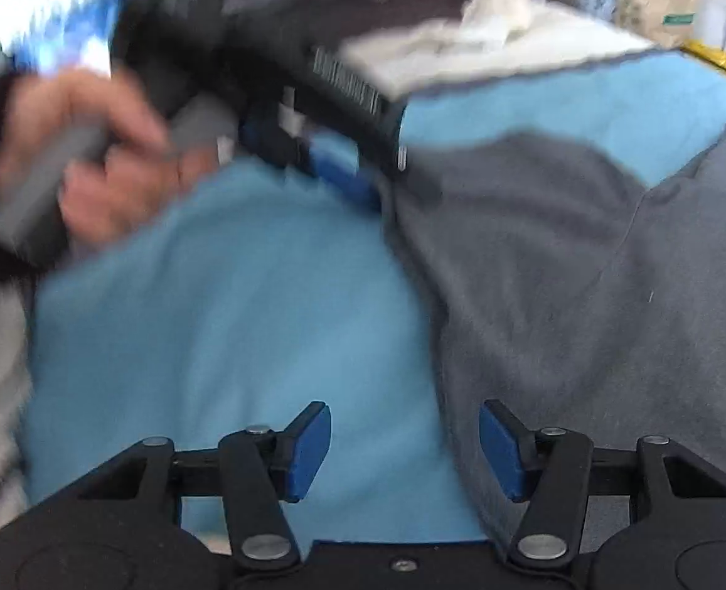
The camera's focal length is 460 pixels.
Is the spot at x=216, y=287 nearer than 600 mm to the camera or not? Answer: Yes
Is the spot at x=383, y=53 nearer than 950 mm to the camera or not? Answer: Yes
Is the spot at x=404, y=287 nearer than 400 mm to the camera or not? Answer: Yes
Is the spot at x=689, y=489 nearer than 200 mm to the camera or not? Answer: Yes
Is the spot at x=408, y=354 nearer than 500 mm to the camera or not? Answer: Yes
